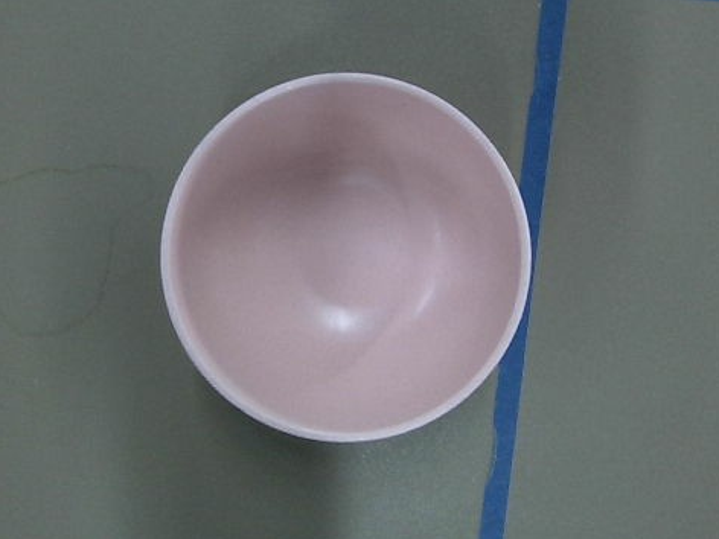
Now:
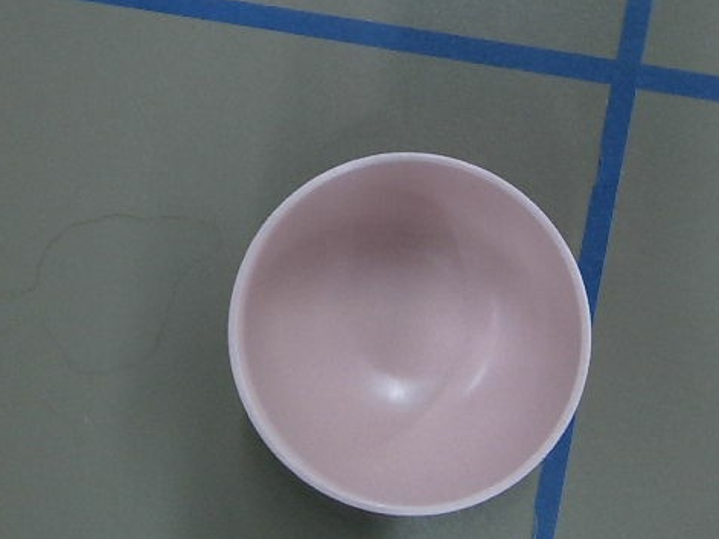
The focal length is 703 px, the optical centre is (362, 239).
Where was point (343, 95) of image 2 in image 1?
[266, 21]
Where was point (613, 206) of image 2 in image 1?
[552, 114]
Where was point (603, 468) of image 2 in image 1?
[559, 377]
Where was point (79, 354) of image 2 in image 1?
[24, 312]
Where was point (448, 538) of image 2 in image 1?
[412, 459]
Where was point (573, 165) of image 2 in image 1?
[509, 75]
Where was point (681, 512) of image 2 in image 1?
[637, 413]
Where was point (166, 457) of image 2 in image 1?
[124, 407]
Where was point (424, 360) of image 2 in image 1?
[372, 287]
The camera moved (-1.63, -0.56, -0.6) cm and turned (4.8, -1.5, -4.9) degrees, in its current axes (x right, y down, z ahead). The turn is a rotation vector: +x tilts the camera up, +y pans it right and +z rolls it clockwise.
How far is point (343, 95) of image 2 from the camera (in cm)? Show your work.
Match in image 1: (266, 21)
Lens distortion: small
With the camera's turn undone = (266, 21) rotated by (-4.8, 1.5, 4.9) degrees = (303, 78)
Disparity in x = 303 − 343 = -40 px
Pixels from centre = 303 − 362 = -59 px
Depth = (focal length × move right − pixels from centre × move ahead) / disparity = (703 × (-1.63) − (-59) × (-0.6)) / (-40) = (-1145.89 − 35.4) / (-40) = -1181.29 / (-40) = 29.5 cm
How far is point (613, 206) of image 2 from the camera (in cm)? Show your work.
Match in image 1: (552, 114)
Lens distortion: small
With the camera's turn undone = (552, 114) rotated by (-4.8, 1.5, 4.9) degrees = (577, 191)
Disparity in x = 577 − 613 = -36 px
Pixels from centre = 577 − 362 = 215 px
Depth = (focal length × move right − pixels from centre × move ahead) / disparity = (703 × (-1.63) − 215 × (-0.6)) / (-36) = (-1145.89 − (-129)) / (-36) = -1016.89 / (-36) = 28.2 cm
